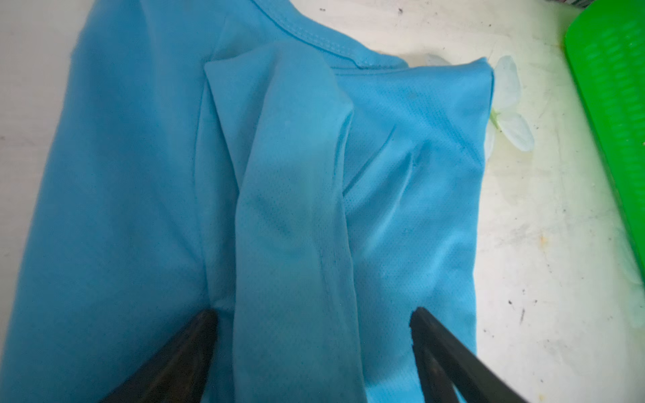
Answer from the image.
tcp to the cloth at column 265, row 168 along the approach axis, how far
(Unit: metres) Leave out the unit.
0.027

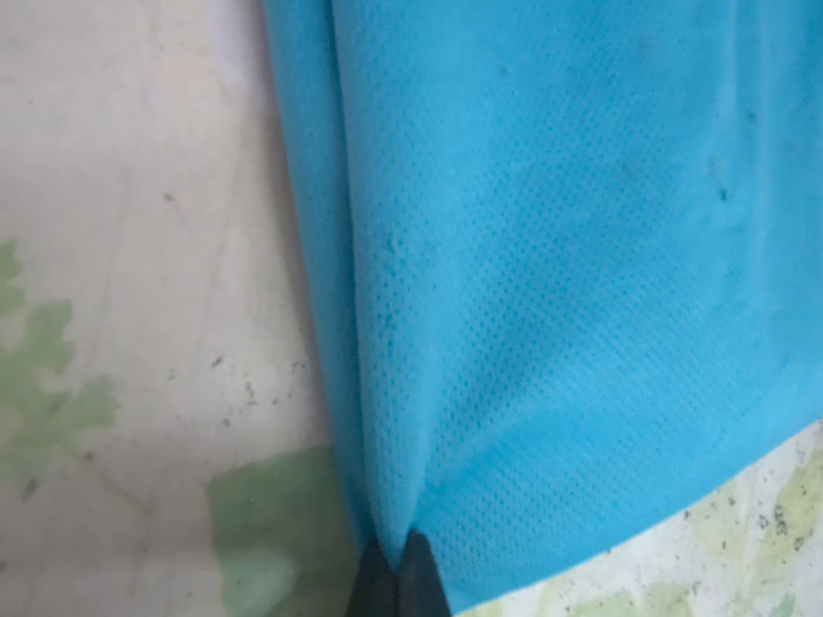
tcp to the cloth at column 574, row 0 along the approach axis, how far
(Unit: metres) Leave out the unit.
0.049

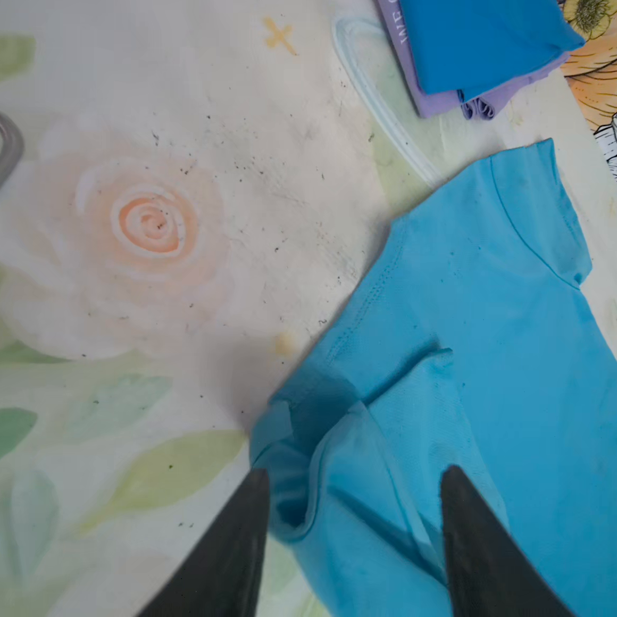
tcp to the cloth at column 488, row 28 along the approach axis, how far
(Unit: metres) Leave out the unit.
0.265

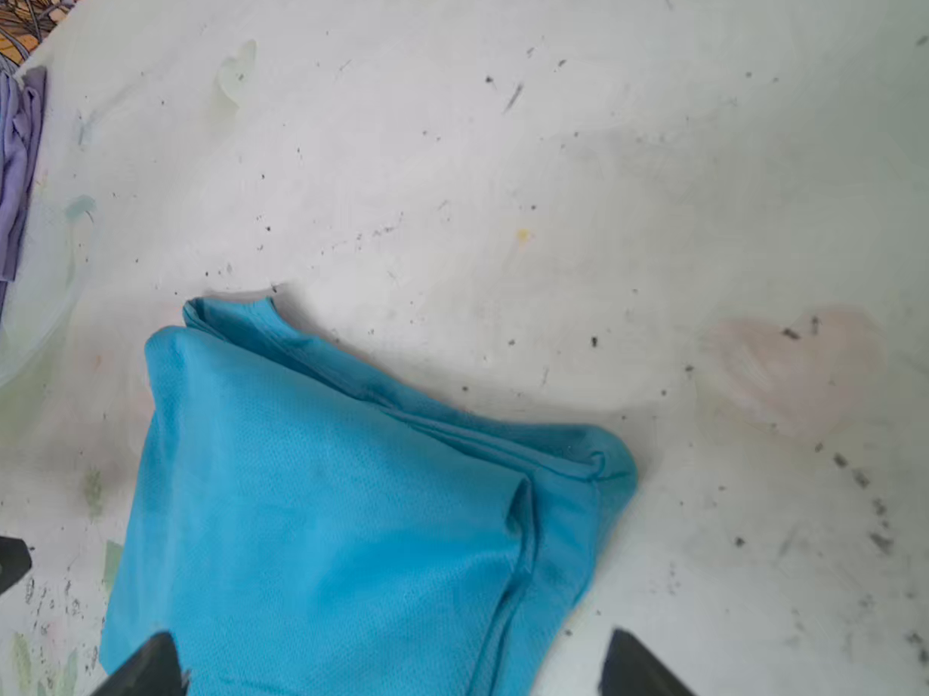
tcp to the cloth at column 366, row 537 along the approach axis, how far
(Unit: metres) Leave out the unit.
0.069

